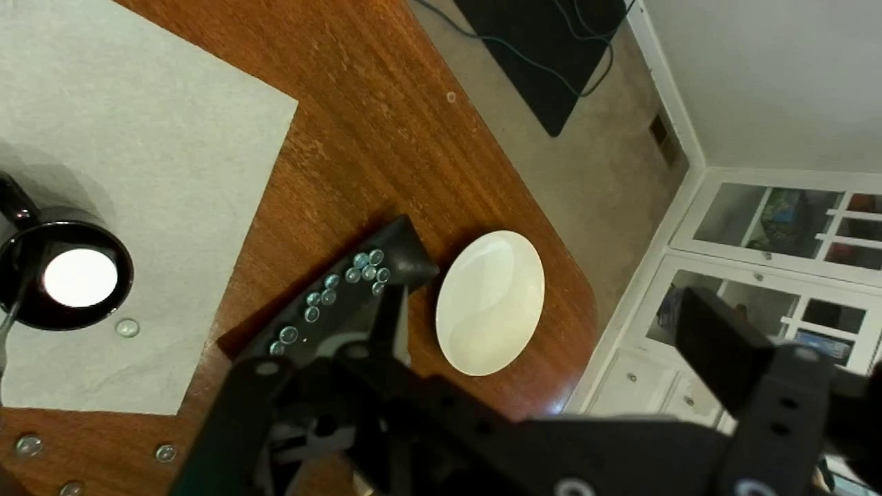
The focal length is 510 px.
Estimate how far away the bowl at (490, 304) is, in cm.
74.6
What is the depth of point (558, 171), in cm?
202.0
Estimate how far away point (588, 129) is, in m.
2.09
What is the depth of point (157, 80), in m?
0.46
